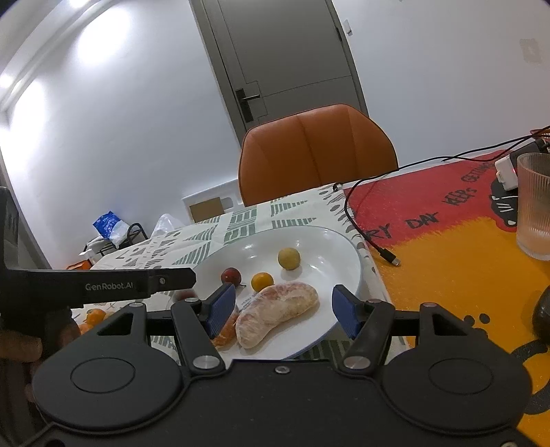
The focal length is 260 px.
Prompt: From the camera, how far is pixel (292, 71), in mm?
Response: 1462 millimeters

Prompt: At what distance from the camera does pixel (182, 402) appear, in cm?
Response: 4.2 centimeters

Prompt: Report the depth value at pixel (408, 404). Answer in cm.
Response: 3.9 centimeters

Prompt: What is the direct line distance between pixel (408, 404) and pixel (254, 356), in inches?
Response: 7.5 inches

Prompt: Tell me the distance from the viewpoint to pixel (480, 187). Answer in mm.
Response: 346 millimeters

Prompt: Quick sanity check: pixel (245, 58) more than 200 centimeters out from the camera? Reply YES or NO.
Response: NO

